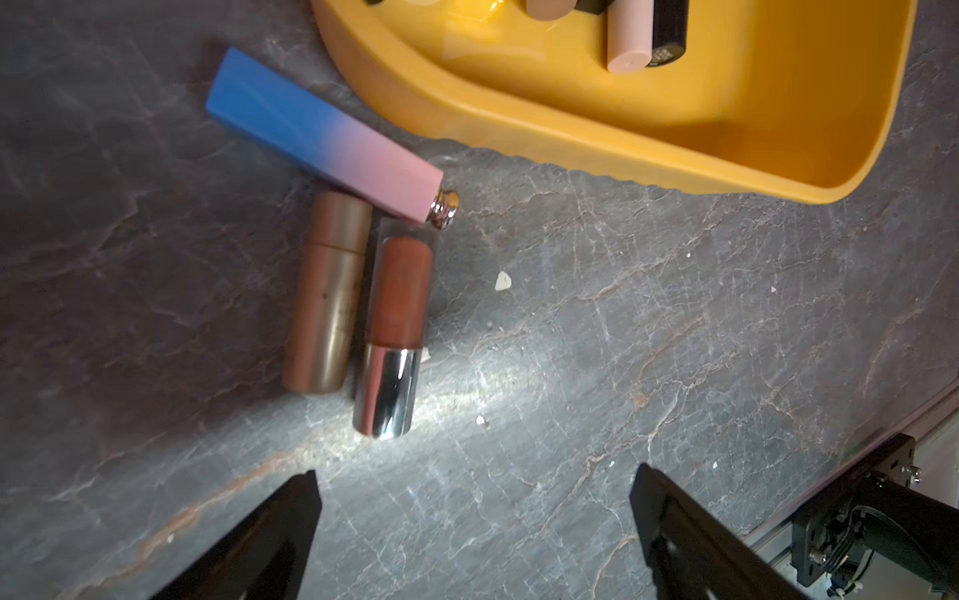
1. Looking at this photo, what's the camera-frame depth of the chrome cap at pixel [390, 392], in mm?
About 124 millimetres
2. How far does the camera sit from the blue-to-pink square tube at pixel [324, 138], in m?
About 0.107 metres
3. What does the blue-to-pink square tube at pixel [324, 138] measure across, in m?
About 0.020 metres
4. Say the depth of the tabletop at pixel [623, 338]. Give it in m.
About 0.194 metres
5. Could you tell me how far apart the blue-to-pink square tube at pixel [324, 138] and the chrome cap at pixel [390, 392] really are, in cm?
About 8.4 centimetres
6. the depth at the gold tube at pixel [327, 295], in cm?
About 11.4 centimetres
